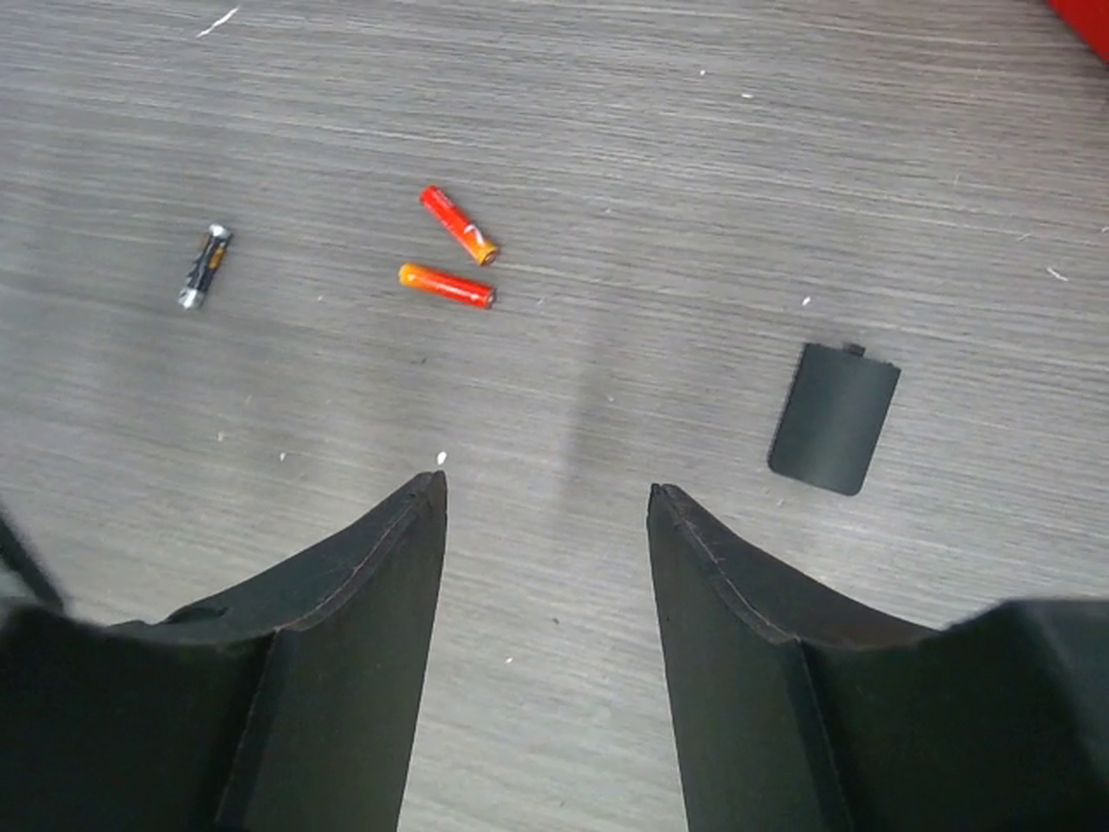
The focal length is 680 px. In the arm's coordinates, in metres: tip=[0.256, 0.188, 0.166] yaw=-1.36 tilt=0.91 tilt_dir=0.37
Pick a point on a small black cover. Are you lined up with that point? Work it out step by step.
Small black cover: pixel (841, 394)
Going straight down, the gripper lands at: (620, 464)
Gap right in the picture ~ 0.090 m
Gap up in the picture ~ 0.031 m
Picture right, in the arm's axes = (cos(yaw), sin(yaw)) = (cos(-1.36), sin(-1.36)) = (0.209, -0.978)
Picture up, in the arm's axes = (-sin(yaw), cos(yaw)) = (0.978, 0.209)
Move = gap right * picture right + gap up * picture up = 0.090 * (0.209, -0.978) + 0.031 * (0.978, 0.209) = (0.049, -0.082) m
New position = tip + move = (0.256, 0.188) + (0.049, -0.082) = (0.305, 0.106) m
Length of the move = sqrt(0.049**2 + (-0.082)**2) = 0.096 m
Lined up (within 0.02 m)? 0.096 >= 0.02, so no
